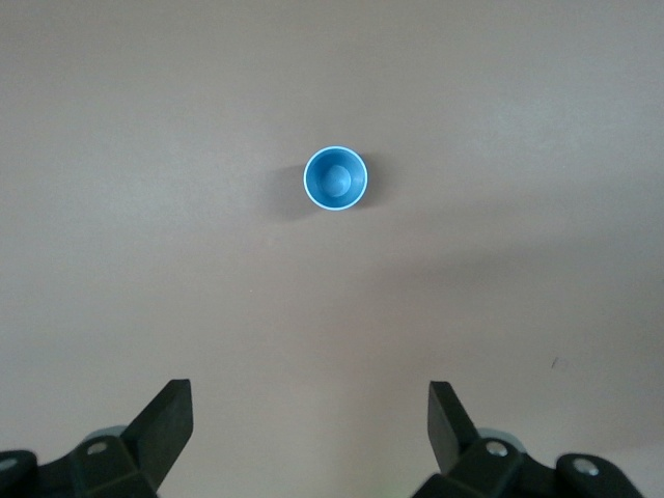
The estimated width of the blue cup is 0.086 m.
